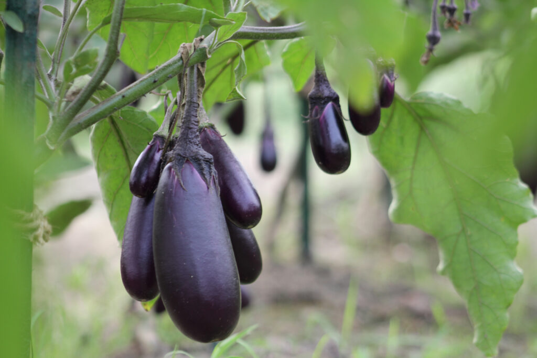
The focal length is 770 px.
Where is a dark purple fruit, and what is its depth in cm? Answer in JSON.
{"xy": [195, 255], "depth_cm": 49.1}
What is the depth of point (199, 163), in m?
0.531
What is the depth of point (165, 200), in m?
0.510
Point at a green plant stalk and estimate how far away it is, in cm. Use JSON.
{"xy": [146, 87], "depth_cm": 53.8}
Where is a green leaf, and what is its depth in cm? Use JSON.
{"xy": [119, 158], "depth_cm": 69.2}
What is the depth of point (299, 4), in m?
0.329
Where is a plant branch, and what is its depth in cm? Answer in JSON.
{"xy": [270, 32], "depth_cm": 59.1}
